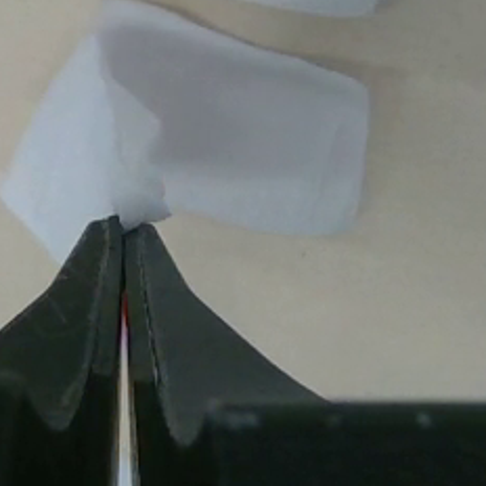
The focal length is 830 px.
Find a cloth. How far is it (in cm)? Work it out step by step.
Position in the image: (168, 114)
Opposite edges: (38, 109), (351, 223)
Apparent size = √((351 − 38)² + (223 − 109)²) = 333 px
Real size ≈ 8.6 cm
Distance from the camera = focal length × real size / apparent size = 830 × 8.6 / 333 = 21.4 cm
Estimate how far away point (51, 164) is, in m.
0.230
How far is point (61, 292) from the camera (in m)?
0.108
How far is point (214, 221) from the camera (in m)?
0.218
